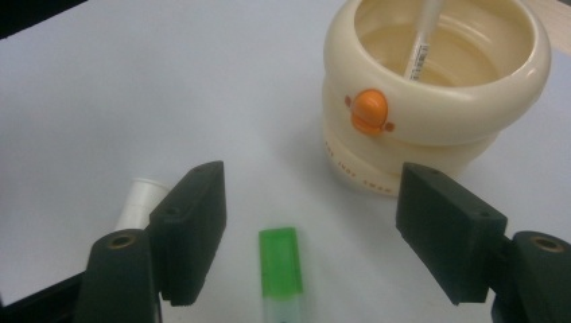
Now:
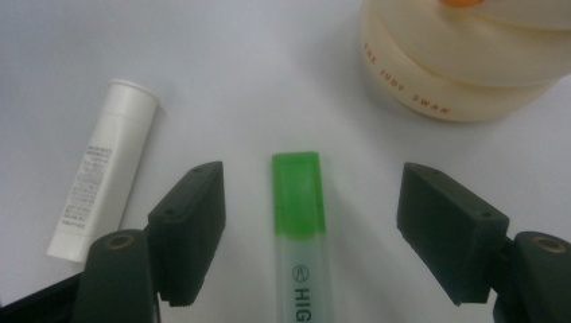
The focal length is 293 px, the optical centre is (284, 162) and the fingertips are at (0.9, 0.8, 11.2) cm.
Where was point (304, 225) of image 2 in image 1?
[285, 288]
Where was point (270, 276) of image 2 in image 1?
out of view
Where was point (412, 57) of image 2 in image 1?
[355, 155]
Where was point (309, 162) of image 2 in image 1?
[287, 236]
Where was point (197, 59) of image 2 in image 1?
[198, 155]
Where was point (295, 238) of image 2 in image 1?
[278, 300]
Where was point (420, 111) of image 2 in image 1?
[371, 191]
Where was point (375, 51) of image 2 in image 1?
[332, 148]
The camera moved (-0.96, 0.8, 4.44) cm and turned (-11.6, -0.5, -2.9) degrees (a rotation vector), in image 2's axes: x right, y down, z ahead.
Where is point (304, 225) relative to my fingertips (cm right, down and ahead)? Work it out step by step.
Match in image 1: (285, 288)
Lens distortion: small
Corrected for the turn = (285, 288) rotated by (11.6, 0.5, 2.9) degrees = (283, 222)
Disparity in x = 283 - 304 = -21 px
Pixels from centre = 283 - 284 = -1 px
Depth = (focal length * move right - pixels from centre * move ahead) / disparity = (293 * (-0.96) - (-1) * 4.44) / (-21) = (-281.28 - (-4.44)) / (-21) = -276.84 / (-21) = 13.2 cm
Right of the camera = (x - centre x) * depth / focal length = (304 - 284) * 13.2 / 293 = 0.9 cm
Down from the camera = (y - centre y) * depth / focal length = (225 - 162) * 13.2 / 293 = 2.8 cm
Offset = (right, down, depth) - fingertips = (0.9, 2.8, 13.2) - (0.9, 0.8, 11.2) = (0.0, 2.0, 2.0) cm
Between the fingers? no
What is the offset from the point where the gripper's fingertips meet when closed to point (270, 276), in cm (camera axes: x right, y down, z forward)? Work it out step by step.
Match in image 1: out of view, so can't triangulate
Estimated depth: about 13.9 cm
Right of the camera = (x - centre x) * depth / focal length = (270 - 284) * 13.9 / 293 = -0.7 cm
Down from the camera = (y - centre y) * depth / focal length = (276 - 162) * 13.9 / 293 = 5.4 cm
Offset = (right, down, depth) - fingertips = (-0.7, 5.4, 13.9) - (0.9, 0.8, 11.2) = (-1.6, 4.6, 2.7) cm
Between the fingers? no
